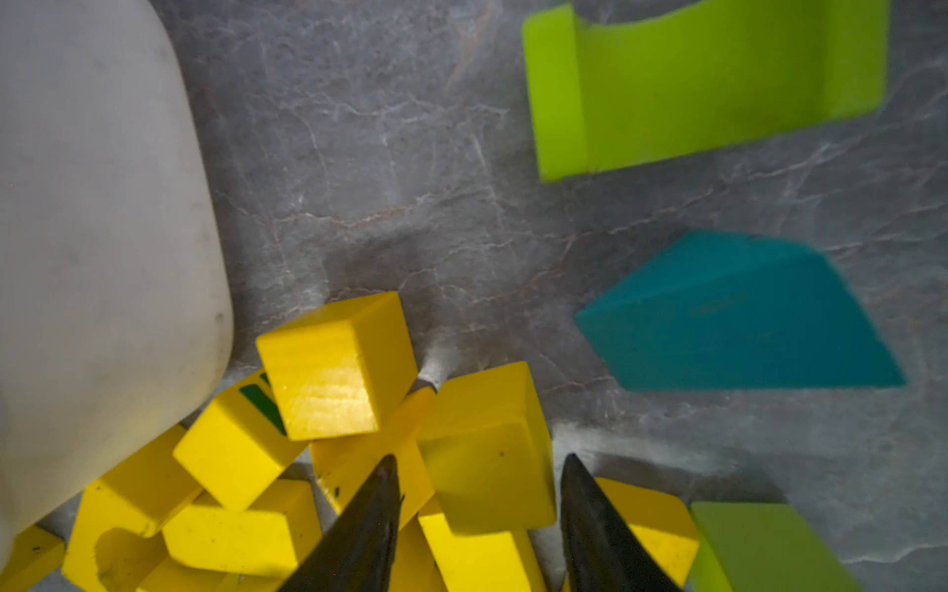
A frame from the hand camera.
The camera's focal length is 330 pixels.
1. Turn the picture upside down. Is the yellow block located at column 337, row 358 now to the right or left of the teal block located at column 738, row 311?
right
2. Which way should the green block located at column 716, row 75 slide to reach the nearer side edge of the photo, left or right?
right
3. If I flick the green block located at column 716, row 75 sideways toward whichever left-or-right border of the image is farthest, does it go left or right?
left
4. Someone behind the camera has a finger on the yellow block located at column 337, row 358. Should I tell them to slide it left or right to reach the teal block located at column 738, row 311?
right
